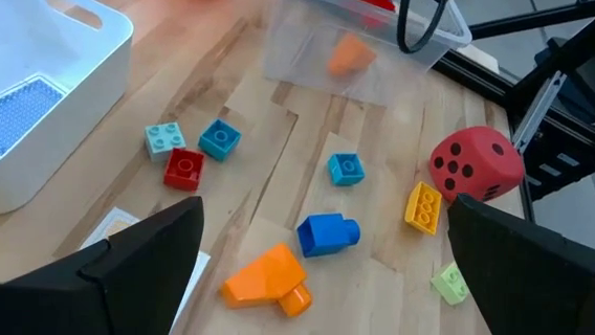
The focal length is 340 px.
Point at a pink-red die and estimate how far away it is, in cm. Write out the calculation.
Pixel: (477, 169)
Edge pixels: (458, 131), (492, 198)
Span in pixels = sqrt((492 - 458)^2 + (198 - 131)^2) = 75 px
True span ≈ 9.4 cm
Distance = focal length * true span / span in pixels = 340 * 9.4 / 75 = 42.6 cm
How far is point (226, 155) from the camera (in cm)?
35.5
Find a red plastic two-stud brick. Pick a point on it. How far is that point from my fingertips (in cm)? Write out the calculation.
Where the fingertips would meet: pixel (324, 209), depth ≈ 11.0 cm
Red plastic two-stud brick: pixel (181, 172), depth ≈ 31.7 cm
Forward = object depth - fingertip depth = 31.7 - 11.0 = 20.7 cm
Right of the fingertips ≈ -11.4 cm
Down from the fingertips ≈ 0.1 cm
Total distance = sqrt(forward^2 + right^2 + down^2) = sqrt(20.7^2 + (-11.4)^2 + 0.1^2) = 23.6 cm
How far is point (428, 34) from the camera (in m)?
0.357
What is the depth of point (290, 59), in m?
0.445
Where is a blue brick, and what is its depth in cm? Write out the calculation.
Pixel: (328, 231)
Edge pixels: (299, 238), (359, 228)
Span in pixels = sqrt((359 - 299)^2 + (238 - 228)^2) = 61 px
True span ≈ 6.2 cm
Distance = focal length * true span / span in pixels = 340 * 6.2 / 61 = 34.6 cm
